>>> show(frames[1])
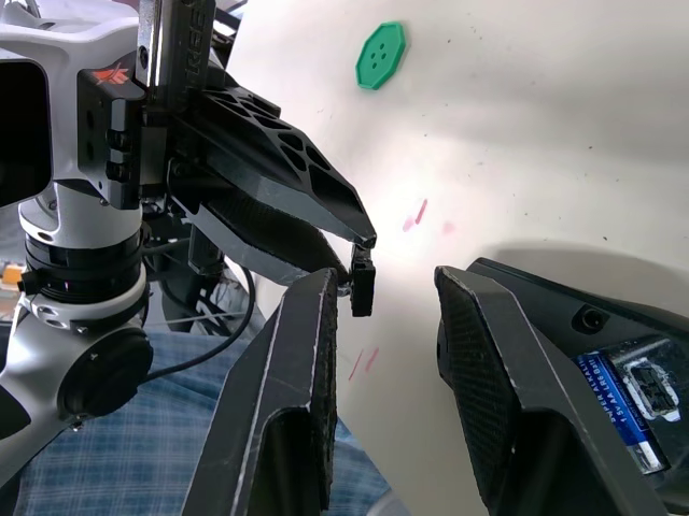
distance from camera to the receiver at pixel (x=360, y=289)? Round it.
around 4 inches
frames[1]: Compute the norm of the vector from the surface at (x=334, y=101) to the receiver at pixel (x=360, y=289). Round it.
around 10 inches
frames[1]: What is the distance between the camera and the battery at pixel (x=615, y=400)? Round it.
around 5 inches
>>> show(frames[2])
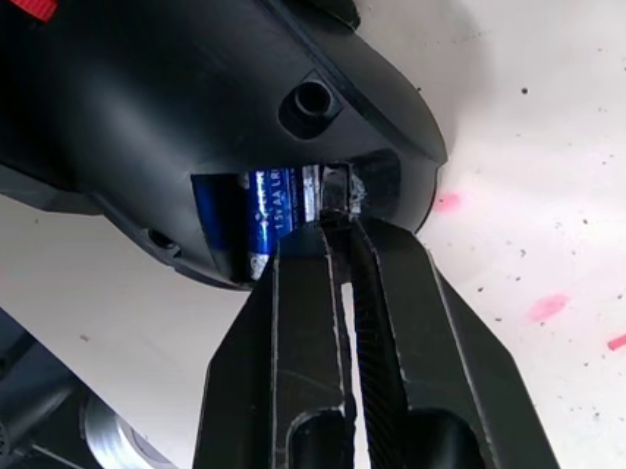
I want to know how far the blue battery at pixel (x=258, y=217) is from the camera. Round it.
around 4 inches
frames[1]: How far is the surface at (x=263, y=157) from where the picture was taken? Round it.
around 4 inches
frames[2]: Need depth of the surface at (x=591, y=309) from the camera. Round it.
around 5 inches
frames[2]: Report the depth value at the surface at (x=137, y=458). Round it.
around 14 inches
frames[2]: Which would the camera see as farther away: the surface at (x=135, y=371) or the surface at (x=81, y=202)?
the surface at (x=135, y=371)
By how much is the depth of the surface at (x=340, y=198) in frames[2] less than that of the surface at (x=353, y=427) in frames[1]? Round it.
5 inches
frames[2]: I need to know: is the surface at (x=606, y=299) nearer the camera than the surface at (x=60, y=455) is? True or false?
true
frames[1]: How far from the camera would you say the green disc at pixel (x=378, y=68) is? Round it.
around 11 inches
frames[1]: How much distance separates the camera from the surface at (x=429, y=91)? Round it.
around 10 inches
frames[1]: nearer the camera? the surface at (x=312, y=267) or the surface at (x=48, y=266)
the surface at (x=312, y=267)
